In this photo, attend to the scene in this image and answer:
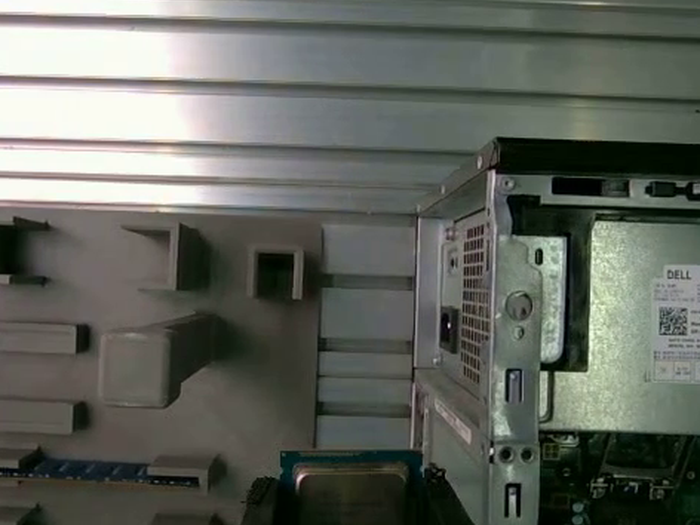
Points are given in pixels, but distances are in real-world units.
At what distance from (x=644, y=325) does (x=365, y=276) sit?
0.183m

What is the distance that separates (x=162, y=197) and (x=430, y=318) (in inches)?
7.21

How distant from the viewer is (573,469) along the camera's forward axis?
1.156 feet

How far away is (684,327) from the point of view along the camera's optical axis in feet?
0.705

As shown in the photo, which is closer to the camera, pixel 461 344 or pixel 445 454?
pixel 445 454

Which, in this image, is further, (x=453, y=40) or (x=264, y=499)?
(x=453, y=40)

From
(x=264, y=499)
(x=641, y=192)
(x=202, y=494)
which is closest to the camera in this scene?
(x=264, y=499)

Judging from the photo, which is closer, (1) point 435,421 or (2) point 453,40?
(1) point 435,421

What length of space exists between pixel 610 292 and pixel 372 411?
192mm

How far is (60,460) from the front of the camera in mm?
346

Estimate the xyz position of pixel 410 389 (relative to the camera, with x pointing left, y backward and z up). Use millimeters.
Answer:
(-37, -367, -79)

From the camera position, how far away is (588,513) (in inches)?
13.85

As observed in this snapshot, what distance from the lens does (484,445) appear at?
201 millimetres

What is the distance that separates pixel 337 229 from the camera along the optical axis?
0.369 meters

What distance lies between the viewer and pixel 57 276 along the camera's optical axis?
353 mm

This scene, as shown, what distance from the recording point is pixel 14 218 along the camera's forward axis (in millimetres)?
320

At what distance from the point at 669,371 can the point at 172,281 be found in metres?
0.237

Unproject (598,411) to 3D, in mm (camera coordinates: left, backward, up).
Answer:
(-88, -213, -53)

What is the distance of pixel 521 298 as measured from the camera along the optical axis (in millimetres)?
199

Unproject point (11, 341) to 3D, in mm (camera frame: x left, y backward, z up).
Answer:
(206, -342, -48)

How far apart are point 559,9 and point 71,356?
377 mm

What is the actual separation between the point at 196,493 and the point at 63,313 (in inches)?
5.44

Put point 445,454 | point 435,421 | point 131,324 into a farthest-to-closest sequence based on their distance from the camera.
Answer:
point 131,324 > point 435,421 > point 445,454
